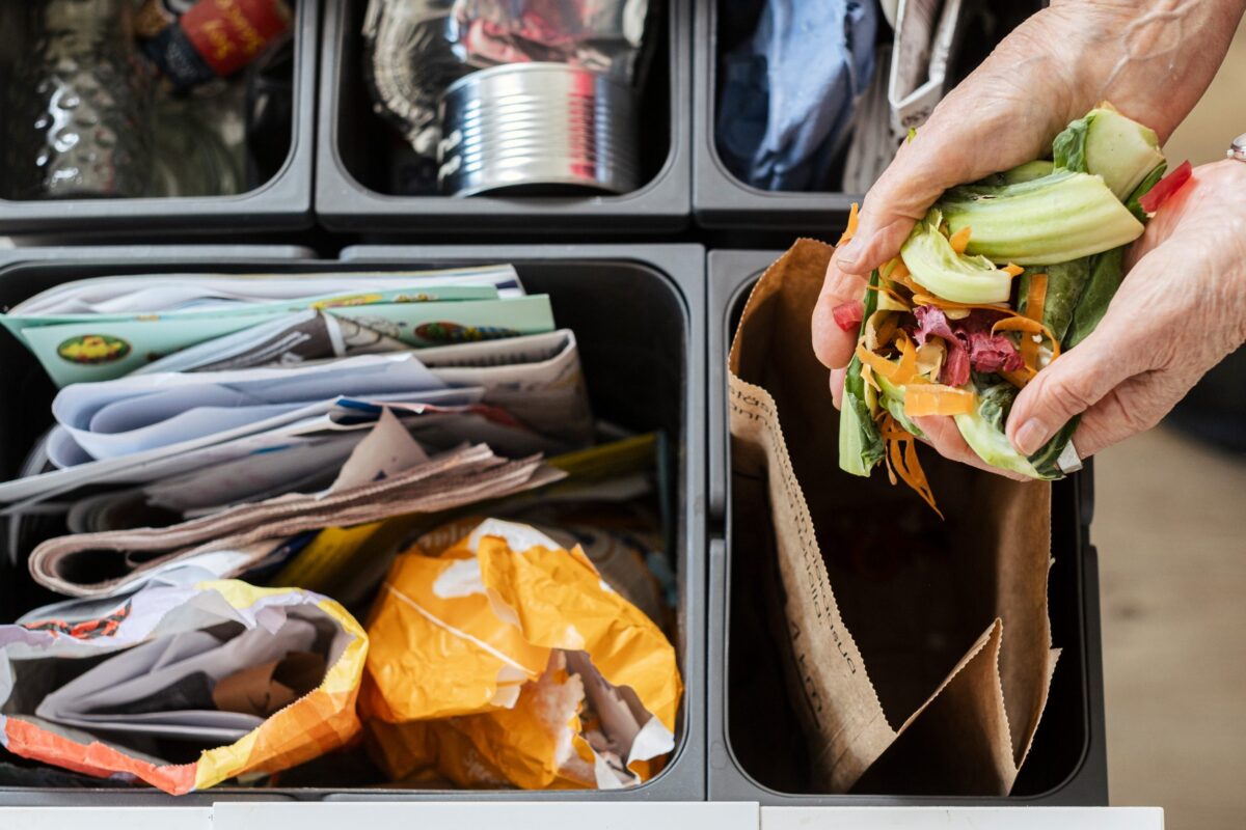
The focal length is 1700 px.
Is the vegetable peel pile at pixel (x=997, y=298) or is the printed plastic wrapper at pixel (x=515, y=668) the farther one from the camera?
1. the printed plastic wrapper 2. the vegetable peel pile
Answer: 1.
Estimate depth: the white paper at pixel (x=245, y=287).
1. 6.7 in 2. 3.2 in 3. 14.1 in 4. 29.9 in
Answer: 4.
Does the folded newspaper at pixel (x=287, y=514) sit beyond the 40 in mark from the camera?
1. No 2. Yes
Answer: 1.
Work out how far pixel (x=684, y=0) is from the camera's viewpoint.
1. 32.6 in 2. 56.2 in
Answer: 1.
At what distance from the camera does pixel (x=57, y=461) appear?
1. 135.6 in 2. 64.0 in 3. 14.3 in 4. 30.2 in
Answer: 4.
How far away does pixel (x=841, y=172) sit from the point where this was shot?
1. 68.4 in 2. 32.8 in
Answer: 2.
